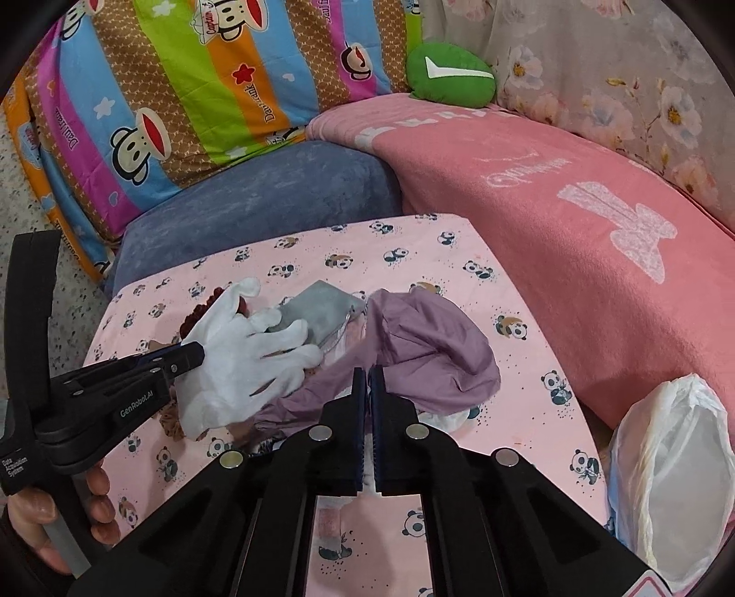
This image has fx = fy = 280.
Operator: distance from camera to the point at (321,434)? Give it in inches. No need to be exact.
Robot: 3 inches.
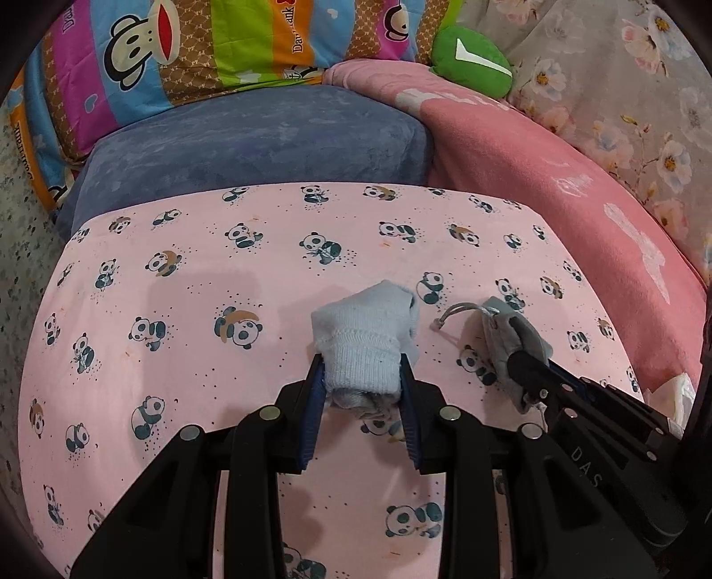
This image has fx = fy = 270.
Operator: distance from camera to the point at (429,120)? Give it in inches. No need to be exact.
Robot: 19 inches.
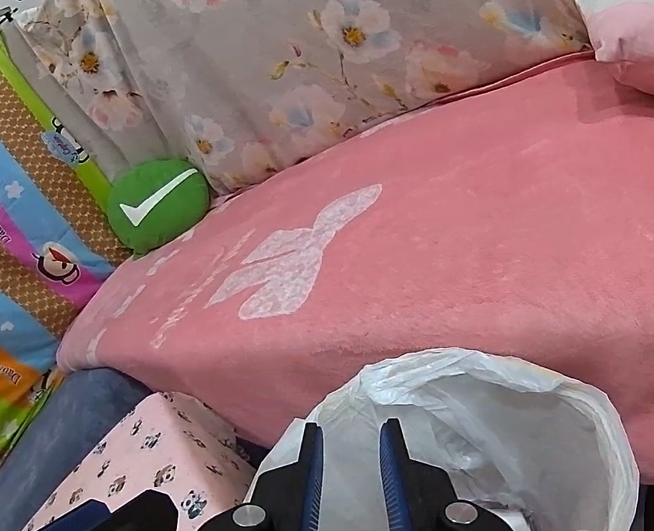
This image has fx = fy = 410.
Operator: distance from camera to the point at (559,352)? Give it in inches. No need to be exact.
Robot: 9 inches.
